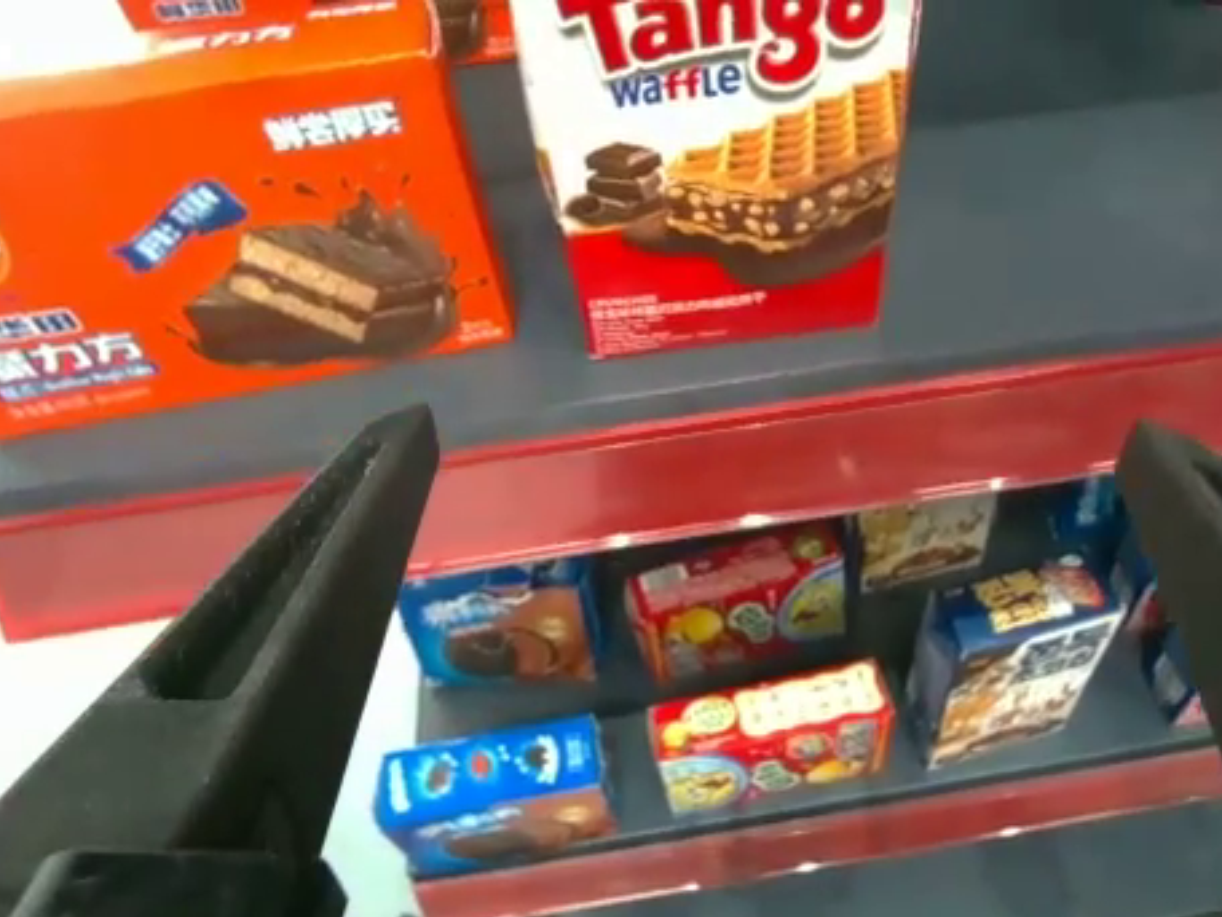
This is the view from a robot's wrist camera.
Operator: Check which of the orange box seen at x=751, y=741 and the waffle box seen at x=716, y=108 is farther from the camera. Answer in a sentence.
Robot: I'd go with the orange box.
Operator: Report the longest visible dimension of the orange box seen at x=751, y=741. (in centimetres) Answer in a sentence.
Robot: It measures roughly 14.6 cm.
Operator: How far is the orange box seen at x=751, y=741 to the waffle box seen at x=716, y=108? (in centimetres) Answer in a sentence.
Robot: My estimate is 39.9 cm.
